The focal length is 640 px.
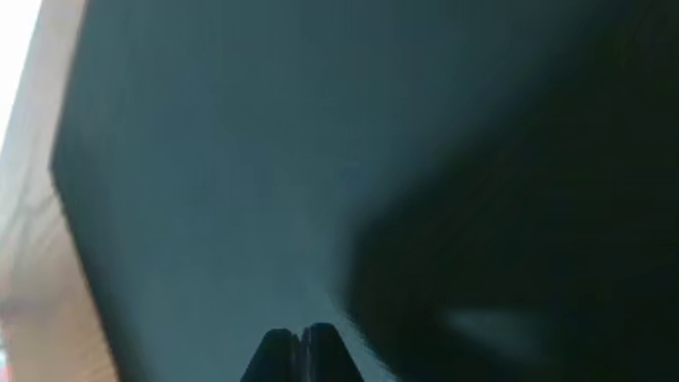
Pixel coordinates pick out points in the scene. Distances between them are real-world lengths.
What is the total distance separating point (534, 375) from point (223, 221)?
0.155 m

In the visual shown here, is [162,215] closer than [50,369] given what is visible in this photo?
Yes

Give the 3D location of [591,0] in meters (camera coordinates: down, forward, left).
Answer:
(-0.043, 0.146, -0.057)

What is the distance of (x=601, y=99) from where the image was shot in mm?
148

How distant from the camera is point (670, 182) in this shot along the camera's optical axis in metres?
0.141

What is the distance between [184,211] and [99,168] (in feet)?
0.405

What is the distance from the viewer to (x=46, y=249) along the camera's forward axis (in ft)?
1.896

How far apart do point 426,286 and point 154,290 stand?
0.664 feet

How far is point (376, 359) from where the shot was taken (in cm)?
21.4

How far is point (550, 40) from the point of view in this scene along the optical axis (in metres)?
0.155

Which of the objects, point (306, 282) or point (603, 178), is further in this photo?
point (306, 282)

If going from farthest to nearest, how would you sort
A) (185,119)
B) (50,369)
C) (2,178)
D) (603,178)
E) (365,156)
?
(2,178)
(50,369)
(185,119)
(365,156)
(603,178)

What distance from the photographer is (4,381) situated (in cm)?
109.7

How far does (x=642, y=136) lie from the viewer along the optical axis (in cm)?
14.3

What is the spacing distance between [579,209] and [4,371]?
1.185m

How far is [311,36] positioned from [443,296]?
9.8cm

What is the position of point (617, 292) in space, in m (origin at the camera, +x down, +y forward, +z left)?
(0.023, 0.152, -0.063)

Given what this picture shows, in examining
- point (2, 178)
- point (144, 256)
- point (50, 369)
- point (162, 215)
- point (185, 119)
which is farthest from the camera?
point (2, 178)

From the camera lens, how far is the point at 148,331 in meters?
0.364

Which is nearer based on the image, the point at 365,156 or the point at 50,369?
the point at 365,156

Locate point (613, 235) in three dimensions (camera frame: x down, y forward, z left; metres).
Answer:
(0.010, 0.151, -0.062)

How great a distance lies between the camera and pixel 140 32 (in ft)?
1.081

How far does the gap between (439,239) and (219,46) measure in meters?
0.137
